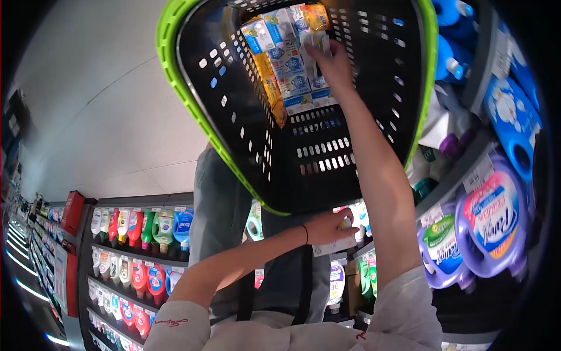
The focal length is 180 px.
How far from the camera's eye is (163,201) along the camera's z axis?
1.222m

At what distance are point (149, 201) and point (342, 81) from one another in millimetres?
1572

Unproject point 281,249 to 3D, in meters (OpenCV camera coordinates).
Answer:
(0.016, 0.143, 0.321)

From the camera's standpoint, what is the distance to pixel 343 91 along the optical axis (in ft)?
0.905

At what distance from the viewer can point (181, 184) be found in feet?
3.434

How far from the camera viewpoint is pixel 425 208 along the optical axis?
365mm

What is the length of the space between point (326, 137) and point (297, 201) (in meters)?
0.214

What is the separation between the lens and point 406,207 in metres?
0.198

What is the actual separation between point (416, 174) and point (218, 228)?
0.589 m

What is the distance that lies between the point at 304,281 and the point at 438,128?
1.681 ft

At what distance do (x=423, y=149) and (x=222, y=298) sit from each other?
2.655ft

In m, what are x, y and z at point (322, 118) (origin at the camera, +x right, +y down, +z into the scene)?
(0.174, -0.192, 0.583)

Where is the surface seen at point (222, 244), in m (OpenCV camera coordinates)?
(-0.104, 0.146, 0.344)

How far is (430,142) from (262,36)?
20.35 inches

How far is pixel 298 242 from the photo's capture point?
0.326 m

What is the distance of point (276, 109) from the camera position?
554mm

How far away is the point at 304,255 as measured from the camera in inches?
15.50

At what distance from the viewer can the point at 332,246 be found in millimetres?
350
